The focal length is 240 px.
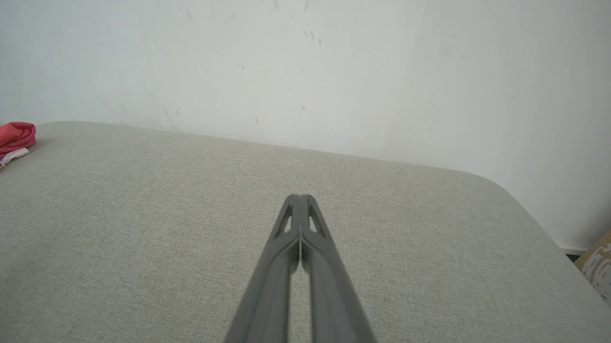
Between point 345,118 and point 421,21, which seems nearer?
point 421,21

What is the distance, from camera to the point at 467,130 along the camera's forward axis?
23.04 inches

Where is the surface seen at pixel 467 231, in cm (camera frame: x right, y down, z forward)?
(22.5, 8.3, 33.7)

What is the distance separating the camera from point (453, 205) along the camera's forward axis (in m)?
0.386

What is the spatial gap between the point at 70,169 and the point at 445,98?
734 mm

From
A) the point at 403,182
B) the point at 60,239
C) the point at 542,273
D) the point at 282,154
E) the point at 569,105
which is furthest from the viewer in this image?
the point at 569,105

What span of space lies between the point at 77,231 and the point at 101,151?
211 millimetres

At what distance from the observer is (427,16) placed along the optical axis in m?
0.469

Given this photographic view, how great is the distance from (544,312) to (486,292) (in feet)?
0.206

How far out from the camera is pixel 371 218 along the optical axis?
332 mm

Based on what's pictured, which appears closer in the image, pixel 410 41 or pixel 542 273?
pixel 542 273

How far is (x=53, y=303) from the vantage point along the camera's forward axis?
0.209 metres

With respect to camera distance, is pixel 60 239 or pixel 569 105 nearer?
pixel 60 239

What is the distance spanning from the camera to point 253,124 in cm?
65.8

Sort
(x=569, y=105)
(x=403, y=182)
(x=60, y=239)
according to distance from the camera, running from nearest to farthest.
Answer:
(x=60, y=239)
(x=403, y=182)
(x=569, y=105)

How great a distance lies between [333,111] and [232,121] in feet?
0.909

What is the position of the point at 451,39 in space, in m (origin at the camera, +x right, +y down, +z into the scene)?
(0.296, -0.269, 0.485)

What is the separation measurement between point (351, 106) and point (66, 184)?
0.555m

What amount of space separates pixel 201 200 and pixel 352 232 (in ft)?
0.666

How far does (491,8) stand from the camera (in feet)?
1.467

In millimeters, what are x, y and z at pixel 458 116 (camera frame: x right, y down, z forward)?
(361, -129, 570)

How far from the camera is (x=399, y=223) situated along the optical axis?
13.06 inches

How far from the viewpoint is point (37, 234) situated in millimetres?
259
